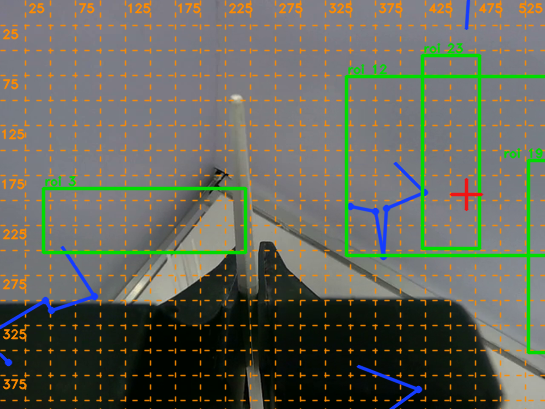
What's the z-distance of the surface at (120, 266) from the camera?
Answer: 38.9 cm.
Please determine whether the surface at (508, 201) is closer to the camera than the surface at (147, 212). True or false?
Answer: True.
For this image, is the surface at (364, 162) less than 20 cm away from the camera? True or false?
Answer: False.
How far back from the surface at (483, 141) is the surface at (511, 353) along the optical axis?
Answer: 15.3 cm.
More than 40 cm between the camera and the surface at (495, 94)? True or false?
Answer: False.
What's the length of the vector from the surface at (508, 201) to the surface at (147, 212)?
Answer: 36.9 cm.
